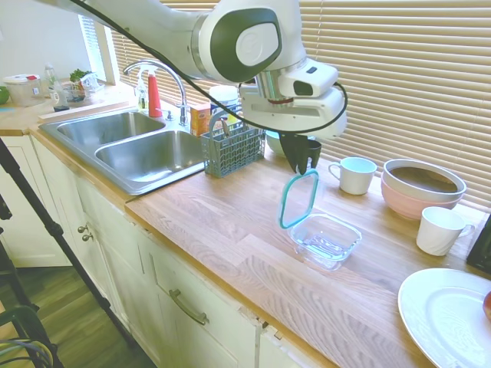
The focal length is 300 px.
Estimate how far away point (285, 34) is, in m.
0.416
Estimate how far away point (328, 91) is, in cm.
44.7
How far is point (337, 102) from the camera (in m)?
0.451
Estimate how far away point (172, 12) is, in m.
0.427
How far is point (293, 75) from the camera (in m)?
0.440
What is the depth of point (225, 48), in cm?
36.1
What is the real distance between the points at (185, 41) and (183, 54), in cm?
1.8
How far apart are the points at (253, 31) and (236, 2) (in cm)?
4.1
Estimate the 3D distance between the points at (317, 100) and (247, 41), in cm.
14.1
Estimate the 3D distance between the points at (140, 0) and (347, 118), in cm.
33.9
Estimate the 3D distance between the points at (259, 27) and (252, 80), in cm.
16.3
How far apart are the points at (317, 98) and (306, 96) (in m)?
0.018
